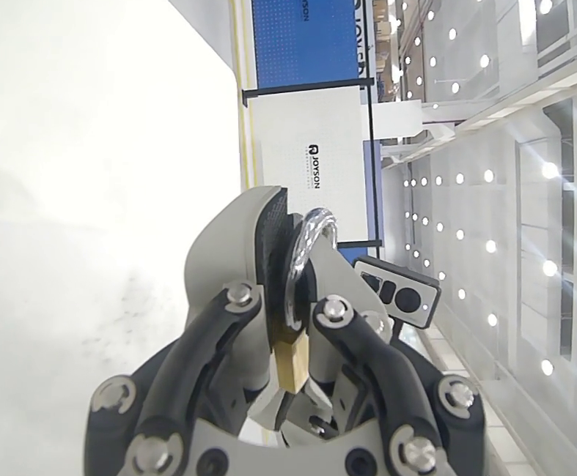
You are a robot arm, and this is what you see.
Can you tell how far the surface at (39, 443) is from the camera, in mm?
222 mm
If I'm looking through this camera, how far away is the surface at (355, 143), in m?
3.264 m
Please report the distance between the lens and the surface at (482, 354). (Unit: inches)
264.3 in
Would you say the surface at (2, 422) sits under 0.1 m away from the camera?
No
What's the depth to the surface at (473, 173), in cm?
655.7 cm
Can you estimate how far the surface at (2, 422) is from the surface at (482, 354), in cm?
791.2 cm
